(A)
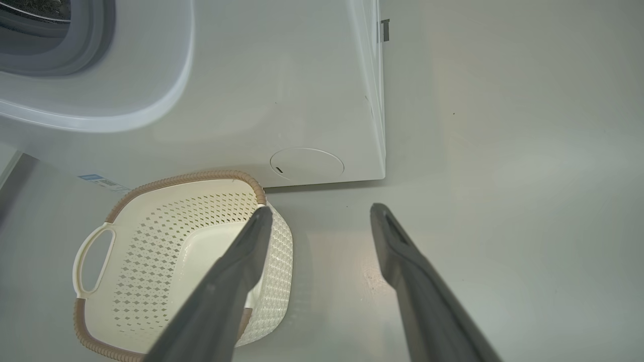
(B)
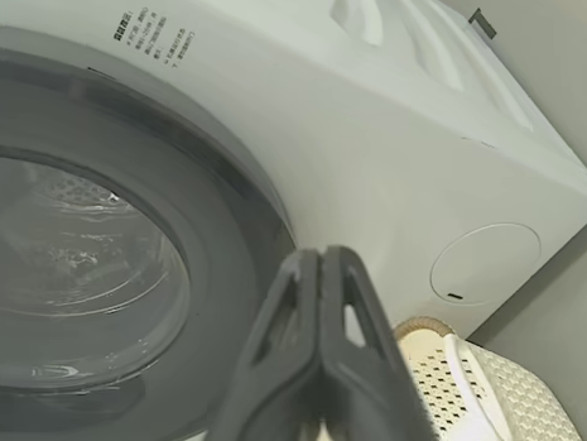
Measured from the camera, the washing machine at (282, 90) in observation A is 0.228 metres away.
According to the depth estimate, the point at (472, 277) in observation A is 0.306 metres from the camera.
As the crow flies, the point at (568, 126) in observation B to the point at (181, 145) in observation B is 0.458 metres.
